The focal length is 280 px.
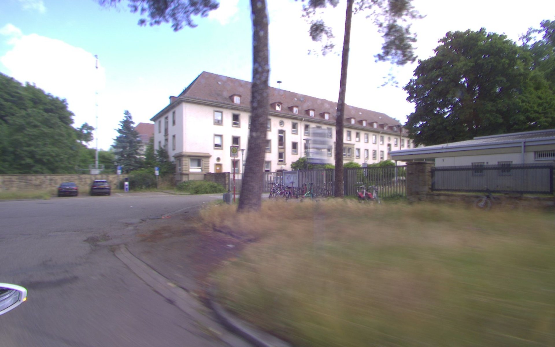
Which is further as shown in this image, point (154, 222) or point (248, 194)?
point (154, 222)

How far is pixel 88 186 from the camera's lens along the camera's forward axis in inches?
1401

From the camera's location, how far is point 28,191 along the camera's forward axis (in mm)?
26364

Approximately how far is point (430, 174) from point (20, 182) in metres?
40.6

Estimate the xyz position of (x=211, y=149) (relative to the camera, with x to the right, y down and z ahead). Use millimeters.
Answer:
(-9818, -4087, 41804)

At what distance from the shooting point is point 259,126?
9.73 m

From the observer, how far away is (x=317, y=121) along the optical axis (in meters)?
53.9

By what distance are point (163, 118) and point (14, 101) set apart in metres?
26.5

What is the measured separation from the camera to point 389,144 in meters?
69.7

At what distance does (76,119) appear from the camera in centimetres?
5987

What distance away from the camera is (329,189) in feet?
72.3

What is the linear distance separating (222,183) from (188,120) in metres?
10.2

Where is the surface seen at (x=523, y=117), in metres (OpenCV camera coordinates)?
(22.63, -5.42, 26.16)

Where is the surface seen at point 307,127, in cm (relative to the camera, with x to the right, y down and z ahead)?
(608, -1013, 5848)

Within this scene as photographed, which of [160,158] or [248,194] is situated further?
[160,158]

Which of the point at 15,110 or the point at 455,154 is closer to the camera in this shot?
the point at 455,154

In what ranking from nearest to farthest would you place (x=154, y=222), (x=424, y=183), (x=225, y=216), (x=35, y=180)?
(x=225, y=216), (x=154, y=222), (x=424, y=183), (x=35, y=180)

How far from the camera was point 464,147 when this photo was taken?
847 inches

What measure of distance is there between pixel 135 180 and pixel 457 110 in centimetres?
3870

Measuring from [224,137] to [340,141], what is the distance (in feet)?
92.7

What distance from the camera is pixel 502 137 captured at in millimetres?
23080

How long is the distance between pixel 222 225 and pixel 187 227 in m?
1.60

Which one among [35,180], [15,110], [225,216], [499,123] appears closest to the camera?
[225,216]
